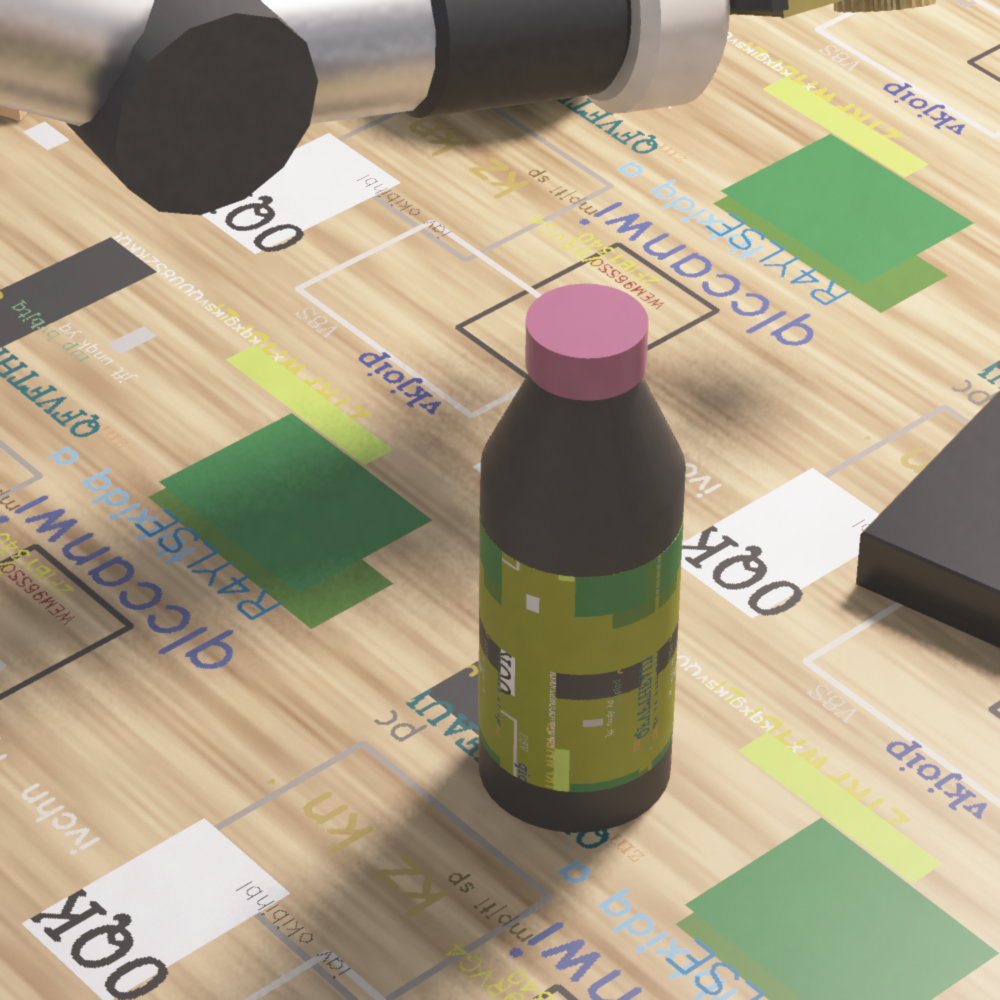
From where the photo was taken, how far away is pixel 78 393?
1.188 m

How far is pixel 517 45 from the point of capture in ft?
3.497

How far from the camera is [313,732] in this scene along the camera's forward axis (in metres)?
1.077

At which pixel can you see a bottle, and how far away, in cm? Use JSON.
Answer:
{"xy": [580, 573], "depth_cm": 99.0}

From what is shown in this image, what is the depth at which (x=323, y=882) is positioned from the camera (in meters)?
1.033

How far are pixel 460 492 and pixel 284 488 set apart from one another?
5.1 centimetres

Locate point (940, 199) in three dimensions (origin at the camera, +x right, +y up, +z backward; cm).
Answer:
(14.0, 9.6, -126.8)

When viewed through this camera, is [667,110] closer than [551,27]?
No

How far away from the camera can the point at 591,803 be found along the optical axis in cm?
104.2

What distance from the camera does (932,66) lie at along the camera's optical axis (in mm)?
1326

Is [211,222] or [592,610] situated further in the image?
[211,222]

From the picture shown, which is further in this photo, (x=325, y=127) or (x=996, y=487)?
(x=325, y=127)

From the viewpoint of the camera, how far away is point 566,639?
39.55 inches

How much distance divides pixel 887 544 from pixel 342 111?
195 mm

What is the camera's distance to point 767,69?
132.4 cm

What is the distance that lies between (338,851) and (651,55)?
232 millimetres

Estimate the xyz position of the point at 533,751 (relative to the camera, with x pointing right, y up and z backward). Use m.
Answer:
(0.009, -0.065, -1.033)

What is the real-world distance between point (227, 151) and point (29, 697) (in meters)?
0.164
